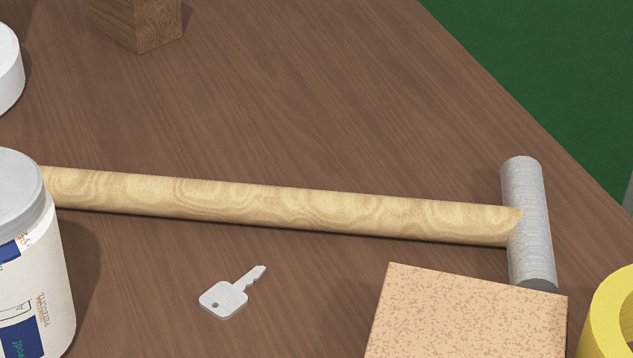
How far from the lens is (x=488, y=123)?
26.47 inches

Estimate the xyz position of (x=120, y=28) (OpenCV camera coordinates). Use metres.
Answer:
(-0.152, -0.116, 0.726)

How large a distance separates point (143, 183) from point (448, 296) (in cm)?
19.8

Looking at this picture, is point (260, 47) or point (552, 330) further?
point (260, 47)

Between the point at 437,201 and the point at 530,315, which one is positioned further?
the point at 437,201

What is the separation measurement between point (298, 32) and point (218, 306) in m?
0.304

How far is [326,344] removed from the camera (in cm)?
51.0

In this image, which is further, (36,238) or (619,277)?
(619,277)

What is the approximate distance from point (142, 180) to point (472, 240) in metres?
0.202

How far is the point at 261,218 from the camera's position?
0.566 meters

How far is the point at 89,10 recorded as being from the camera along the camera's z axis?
75.0 cm

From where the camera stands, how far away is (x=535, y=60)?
2433 mm

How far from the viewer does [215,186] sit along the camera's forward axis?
569 mm

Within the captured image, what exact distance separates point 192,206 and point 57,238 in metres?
0.119

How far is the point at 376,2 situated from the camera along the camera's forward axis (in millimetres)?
803

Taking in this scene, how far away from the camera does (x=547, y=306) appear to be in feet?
1.627

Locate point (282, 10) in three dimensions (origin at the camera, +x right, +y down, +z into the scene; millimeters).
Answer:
(-29, -142, 787)
